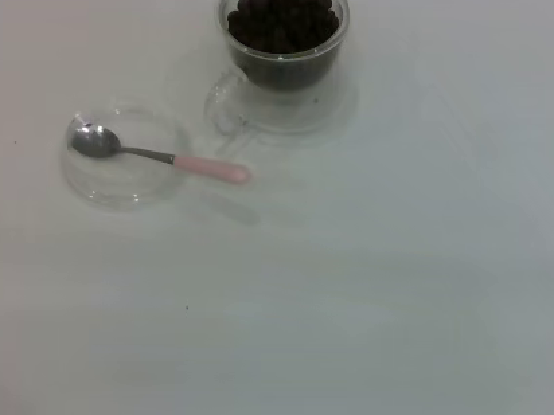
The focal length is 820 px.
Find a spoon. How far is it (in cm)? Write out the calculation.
Location: (94, 140)
Edge pixels: (73, 137), (246, 168)
Size in the image = √((246 - 73)² + (168 - 137)²) = 176 px
Actual size ≈ 12.3 cm
Depth = focal length · actual size / size in the image = 820 · 12.3 / 176 = 57.3 cm
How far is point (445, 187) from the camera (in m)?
0.57
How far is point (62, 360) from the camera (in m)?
0.50
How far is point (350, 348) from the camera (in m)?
0.51
